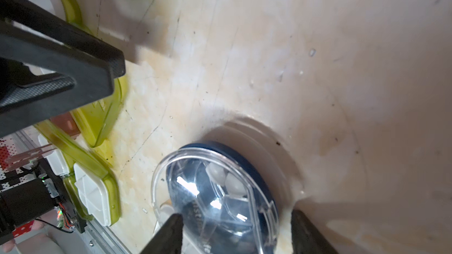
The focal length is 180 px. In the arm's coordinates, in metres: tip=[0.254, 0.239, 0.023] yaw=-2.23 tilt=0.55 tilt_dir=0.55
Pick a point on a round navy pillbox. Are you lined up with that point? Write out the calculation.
Round navy pillbox: at (215, 190)
Spot straight below the gripper: (244, 217)
Gap right in the image: about -0.019 m
Gap up in the image: about 0.010 m
Image right, in the arm's axes = (cos(yaw), sin(yaw)) = (cos(-2.23), sin(-2.23)) = (-0.612, -0.790)
Image up, in the arm's axes = (-sin(yaw), cos(yaw)) = (0.790, -0.612)
Move = gap right * image right + gap up * image up = -0.019 * (-0.612, -0.790) + 0.010 * (0.790, -0.612) = (0.020, 0.009) m
Target = tip + move = (0.254, 0.239) + (0.020, 0.009) = (0.274, 0.248) m
Distance to move = sqrt(0.020^2 + 0.009^2) = 0.022 m
Lined up (within 0.02 m)? 0.022 >= 0.02, so no
